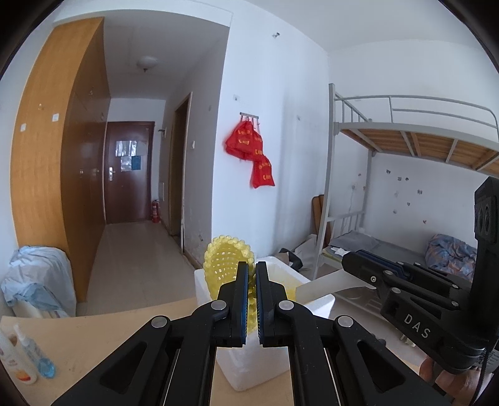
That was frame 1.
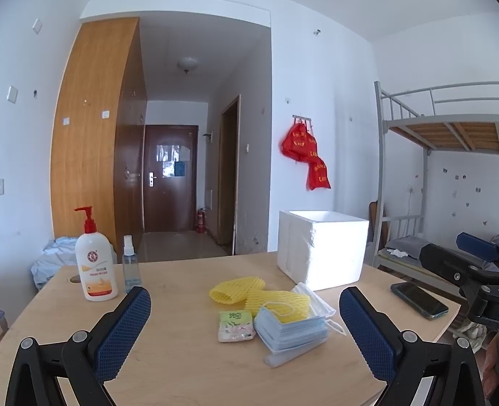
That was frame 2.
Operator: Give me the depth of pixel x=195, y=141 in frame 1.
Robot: 177 cm
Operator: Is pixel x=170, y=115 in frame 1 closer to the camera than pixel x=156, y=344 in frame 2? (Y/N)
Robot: N
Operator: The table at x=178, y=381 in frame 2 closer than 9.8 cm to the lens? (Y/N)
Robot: N
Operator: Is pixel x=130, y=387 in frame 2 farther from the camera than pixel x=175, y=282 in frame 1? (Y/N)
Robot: N
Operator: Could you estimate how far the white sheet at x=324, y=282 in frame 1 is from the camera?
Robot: 17 cm
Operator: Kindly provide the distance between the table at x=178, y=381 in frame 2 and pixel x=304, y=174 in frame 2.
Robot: 191 cm
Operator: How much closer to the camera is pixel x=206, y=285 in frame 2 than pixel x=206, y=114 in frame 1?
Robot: 106 cm
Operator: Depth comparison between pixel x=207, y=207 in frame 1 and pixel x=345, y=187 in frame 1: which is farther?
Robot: pixel x=345, y=187 in frame 1
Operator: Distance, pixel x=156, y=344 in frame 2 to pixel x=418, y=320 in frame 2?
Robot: 48 cm
